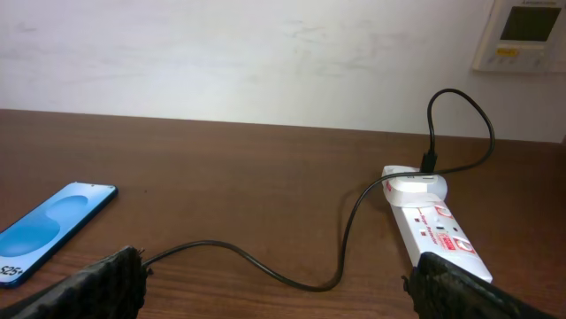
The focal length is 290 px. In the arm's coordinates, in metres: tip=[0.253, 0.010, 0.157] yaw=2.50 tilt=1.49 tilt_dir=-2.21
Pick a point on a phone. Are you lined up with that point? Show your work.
Phone: at (32, 239)
Going straight down, the gripper lands: below the picture
Gap right in the picture: about -0.264 m
Gap up in the picture: about 0.156 m
Picture right, in the arm's axes = (cos(yaw), sin(yaw)) = (cos(2.50), sin(2.50)) = (-0.801, 0.598)
Picture up, in the arm's axes = (-sin(yaw), cos(yaw)) = (-0.598, -0.801)
Move = gap right * picture right + gap up * picture up = -0.264 * (-0.801, 0.598) + 0.156 * (-0.598, -0.801) = (0.118, -0.283) m
Goal = tip + move = (0.253, 0.010) + (0.118, -0.283) = (0.371, -0.273) m
Distance to move = sqrt(0.118^2 + (-0.283)^2) = 0.307 m
Lined up (within 0.02 m)? 0.307 >= 0.02, so no
